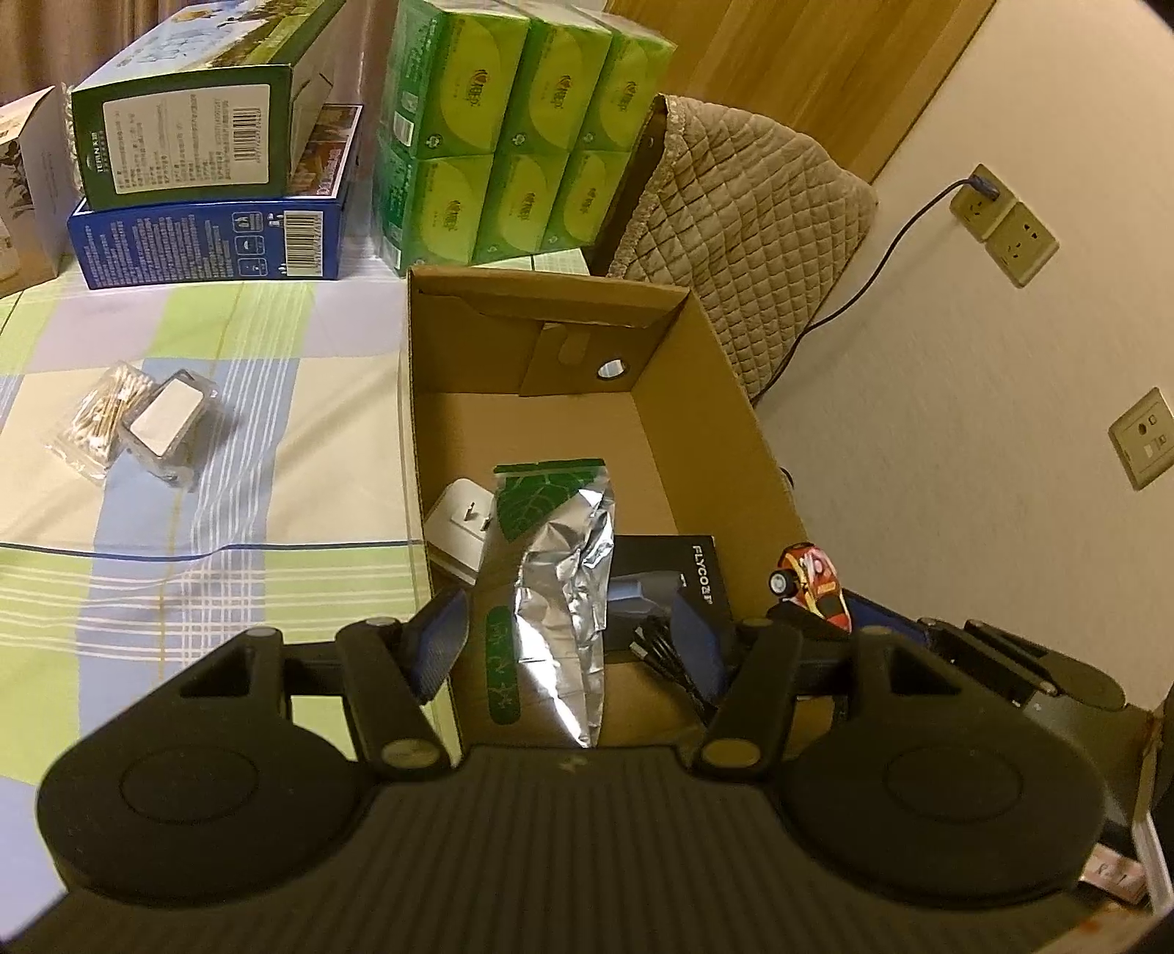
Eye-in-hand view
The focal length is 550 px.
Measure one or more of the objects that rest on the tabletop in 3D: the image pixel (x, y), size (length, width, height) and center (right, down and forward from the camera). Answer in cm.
1. small clear plastic box: [158, 428]; [8.5, 7.4, 4.3]; [-30.2, -3.6, 31.4] cm

